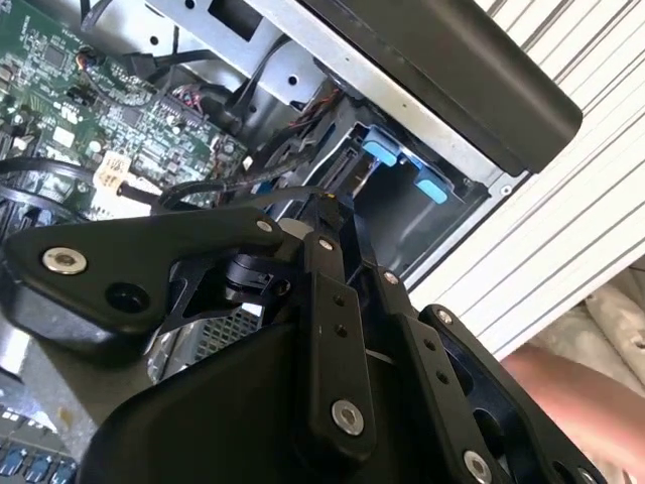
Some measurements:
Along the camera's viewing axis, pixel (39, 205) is 17.3 cm out.
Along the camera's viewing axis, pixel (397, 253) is 23.1 cm out.
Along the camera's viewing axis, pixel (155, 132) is 30.4 cm out.
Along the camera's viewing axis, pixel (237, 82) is 29.8 cm out.
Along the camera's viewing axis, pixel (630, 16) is 28.9 cm out.
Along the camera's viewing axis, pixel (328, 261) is 11.0 cm out.
